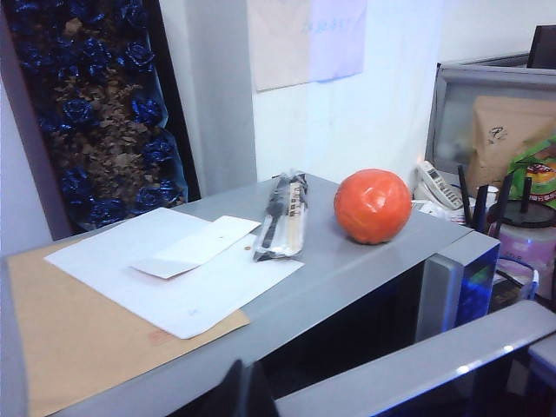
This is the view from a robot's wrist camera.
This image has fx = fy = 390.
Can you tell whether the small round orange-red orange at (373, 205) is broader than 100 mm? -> no
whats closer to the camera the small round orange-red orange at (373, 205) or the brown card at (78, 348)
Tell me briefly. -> The brown card, I think.
